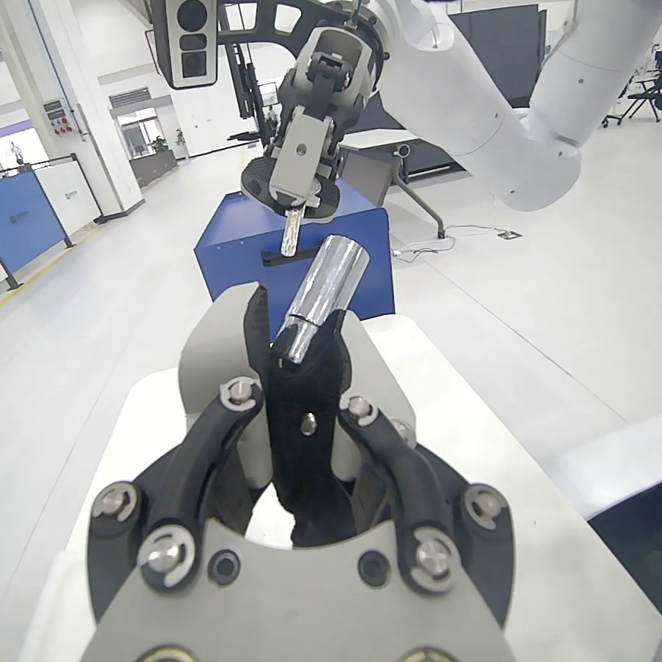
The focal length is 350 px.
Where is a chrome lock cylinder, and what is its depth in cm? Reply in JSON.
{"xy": [318, 296], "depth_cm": 12.5}
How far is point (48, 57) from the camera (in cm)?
431.4
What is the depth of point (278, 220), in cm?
80.5
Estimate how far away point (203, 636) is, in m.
0.051
